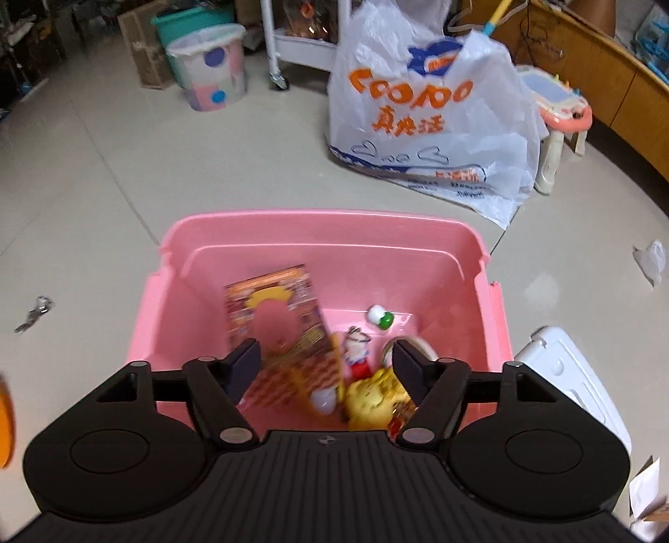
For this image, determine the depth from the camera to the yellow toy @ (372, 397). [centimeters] 26.5
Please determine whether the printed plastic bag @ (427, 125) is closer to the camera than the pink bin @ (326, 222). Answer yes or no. no
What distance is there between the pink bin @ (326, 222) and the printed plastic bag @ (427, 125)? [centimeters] 24.8
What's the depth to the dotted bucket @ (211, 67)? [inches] 21.4
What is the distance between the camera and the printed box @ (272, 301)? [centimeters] 25.9
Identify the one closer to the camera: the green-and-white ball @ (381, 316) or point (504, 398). point (504, 398)
